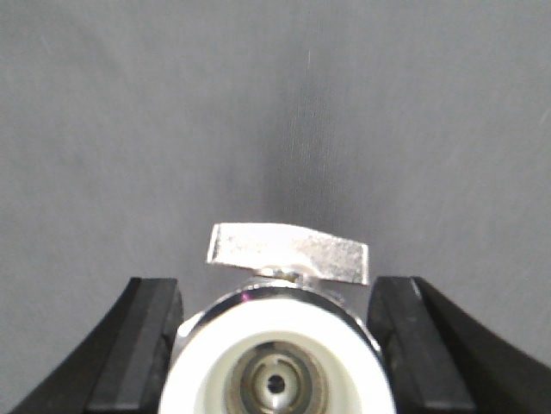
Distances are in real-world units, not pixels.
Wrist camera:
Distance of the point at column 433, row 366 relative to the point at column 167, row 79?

Roughly 16.3 in

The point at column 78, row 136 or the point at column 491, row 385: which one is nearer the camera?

The point at column 491, row 385

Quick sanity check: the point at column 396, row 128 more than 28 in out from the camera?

Nope

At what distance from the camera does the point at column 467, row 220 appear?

Roughly 15.6 in

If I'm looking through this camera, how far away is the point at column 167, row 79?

Roughly 17.3 in

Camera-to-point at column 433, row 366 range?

Roughly 3.2 in

